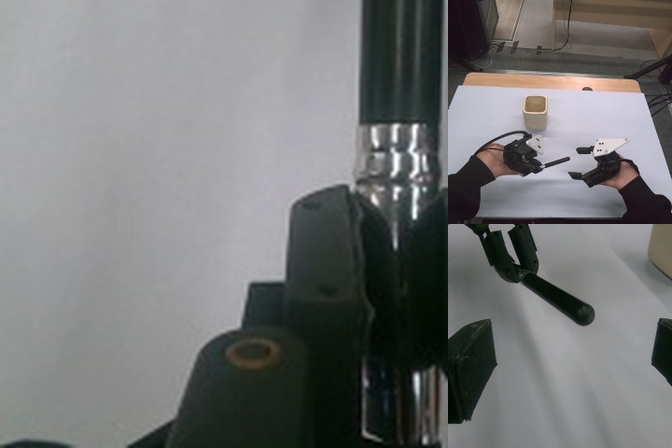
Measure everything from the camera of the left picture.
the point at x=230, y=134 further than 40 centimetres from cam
nope
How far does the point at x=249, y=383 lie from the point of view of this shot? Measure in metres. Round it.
approx. 0.07 metres
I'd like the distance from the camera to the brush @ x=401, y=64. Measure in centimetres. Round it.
approx. 8 centimetres
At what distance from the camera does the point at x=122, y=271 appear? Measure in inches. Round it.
approx. 7 inches
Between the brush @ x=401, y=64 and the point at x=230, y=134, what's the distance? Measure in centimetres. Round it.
approx. 11 centimetres
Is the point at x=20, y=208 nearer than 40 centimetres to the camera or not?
yep
